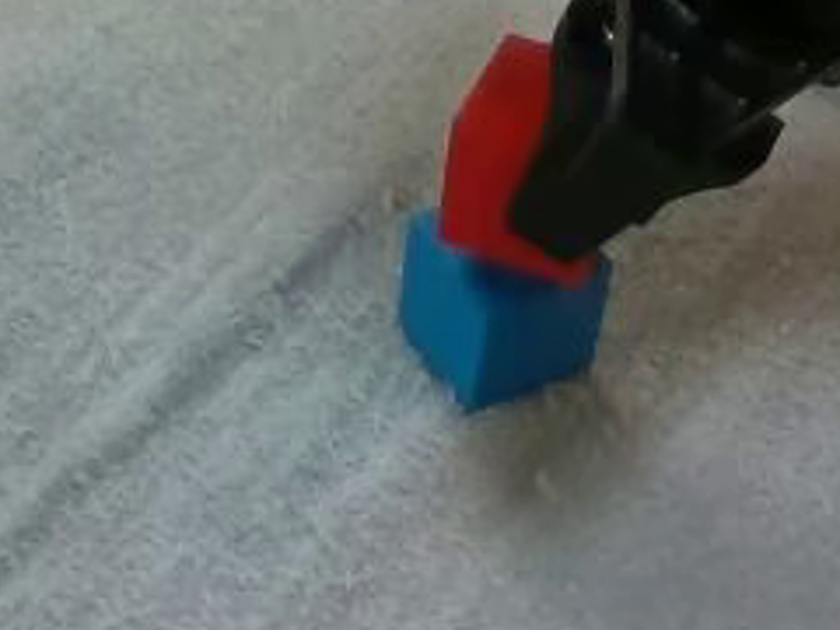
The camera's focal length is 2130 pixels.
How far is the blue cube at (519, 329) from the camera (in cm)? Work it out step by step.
Actual span ≈ 5.4 cm
Opposite edges: (404, 296), (592, 350)
Apparent span = √((592 − 404)² + (350 − 296)²) = 196 px
Distance from the camera = focal length × actual span / apparent span = 2130 × 5.4 / 196 = 58.7 cm
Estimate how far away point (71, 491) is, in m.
0.56
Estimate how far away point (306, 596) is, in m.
0.54
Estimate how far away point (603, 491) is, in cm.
56.8
